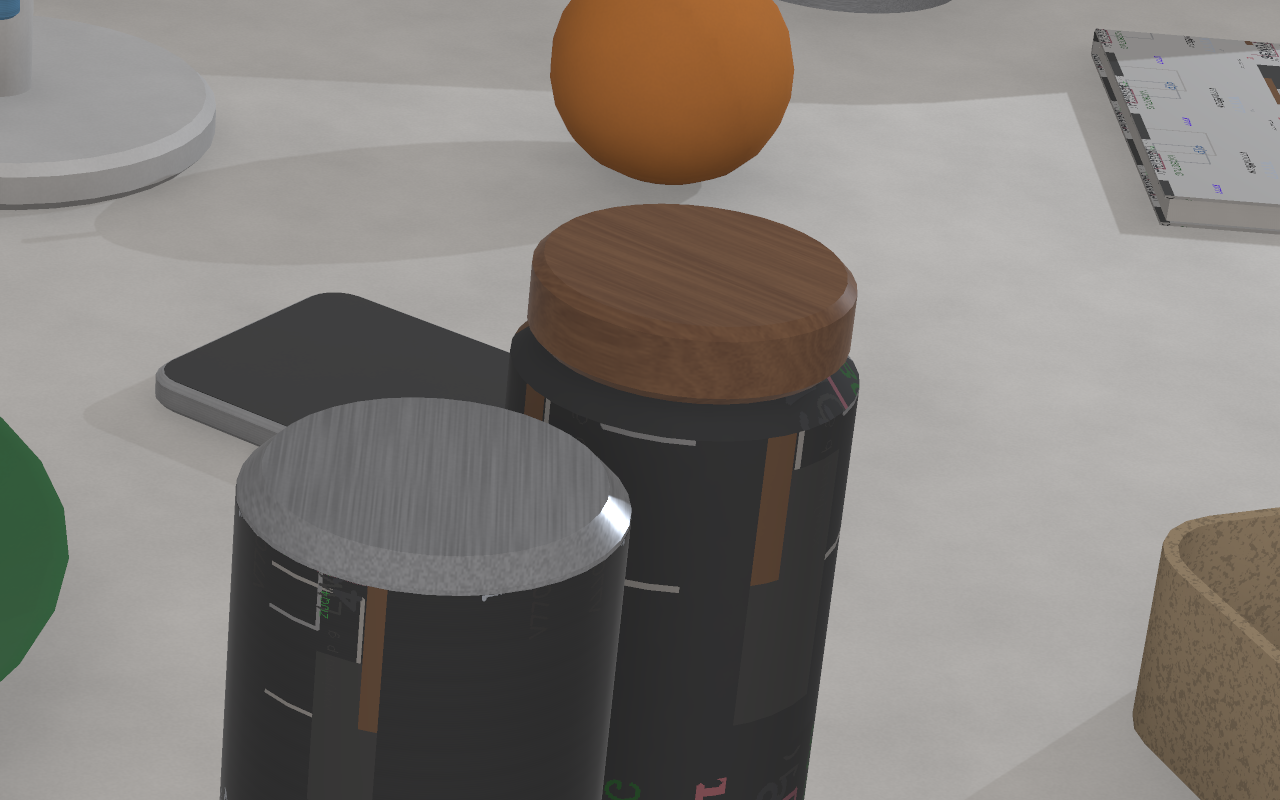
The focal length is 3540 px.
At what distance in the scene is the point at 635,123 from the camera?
1009 millimetres

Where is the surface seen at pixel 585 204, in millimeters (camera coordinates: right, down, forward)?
(-16, -57, 1024)

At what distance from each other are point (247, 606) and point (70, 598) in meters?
0.215

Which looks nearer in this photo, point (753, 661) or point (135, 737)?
point (753, 661)

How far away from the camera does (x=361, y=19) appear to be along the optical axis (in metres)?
1.148

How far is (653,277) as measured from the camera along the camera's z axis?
24.91 inches

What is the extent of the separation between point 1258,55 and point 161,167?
0.383 m

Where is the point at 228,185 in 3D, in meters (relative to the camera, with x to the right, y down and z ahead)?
(-0.117, -0.061, 1.011)

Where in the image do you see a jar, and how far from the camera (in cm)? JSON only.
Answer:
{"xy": [707, 473], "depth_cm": 62.3}

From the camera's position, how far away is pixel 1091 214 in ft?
3.459

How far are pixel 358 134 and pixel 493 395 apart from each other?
196 mm

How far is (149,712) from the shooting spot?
747mm

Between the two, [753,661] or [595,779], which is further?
[753,661]

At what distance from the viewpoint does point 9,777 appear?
28.29 inches

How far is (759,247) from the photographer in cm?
65.0

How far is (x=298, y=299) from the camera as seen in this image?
3.098 ft

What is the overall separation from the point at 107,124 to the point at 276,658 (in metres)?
0.455

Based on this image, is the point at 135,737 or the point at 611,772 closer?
the point at 611,772
